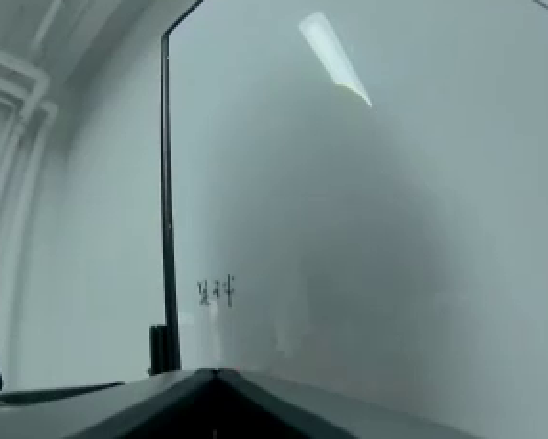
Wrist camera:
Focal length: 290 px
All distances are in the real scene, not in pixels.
d(the spot at [22, 131], the spot at [144, 344]) - 1837 mm.
depth reading for the spot at [407, 60] - 230 mm.
camera-to-spot at [311, 12] distance - 306 mm.
lens-to-spot at [251, 280] distance - 256 mm.
